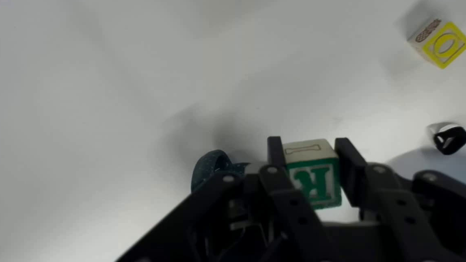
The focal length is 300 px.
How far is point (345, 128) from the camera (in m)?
0.33
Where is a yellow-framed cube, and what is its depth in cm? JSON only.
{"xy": [446, 45], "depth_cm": 25.4}
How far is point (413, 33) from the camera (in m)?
0.28
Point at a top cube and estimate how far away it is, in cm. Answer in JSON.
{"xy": [315, 185], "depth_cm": 15.7}
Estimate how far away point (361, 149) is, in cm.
33.7
